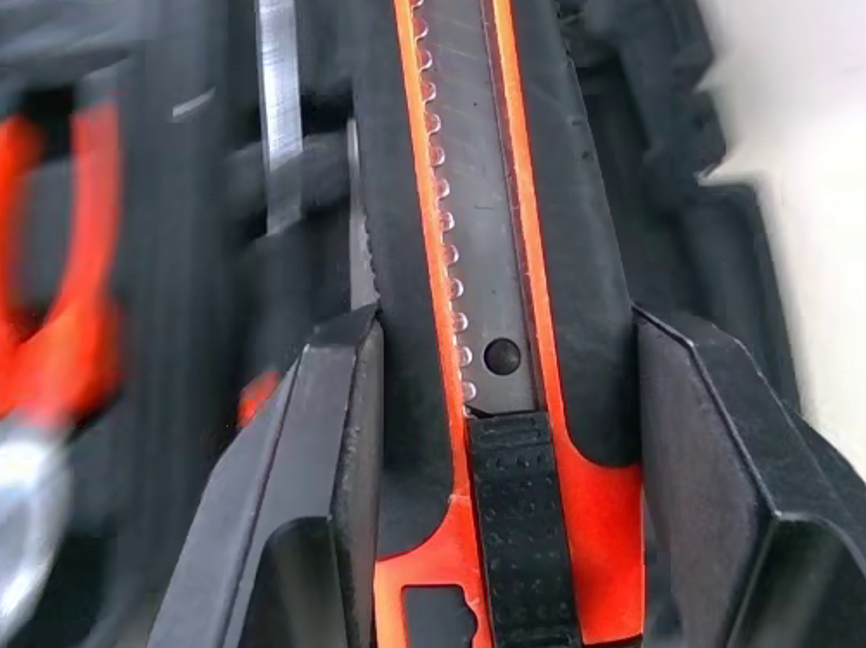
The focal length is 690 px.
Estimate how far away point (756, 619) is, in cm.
6.5
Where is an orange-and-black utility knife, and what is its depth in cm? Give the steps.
Position in the image: (512, 474)
Endpoints: (375, 273), (620, 260)
Size in pixels = sqrt((620 - 375)**2 + (273 - 260)**2) = 245 px
True size ~ 3.6 cm
Depth = focal length * true size / size in pixels = 690 * 3.6 / 245 = 10.1 cm
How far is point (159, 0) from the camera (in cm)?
20.4
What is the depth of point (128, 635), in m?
0.14
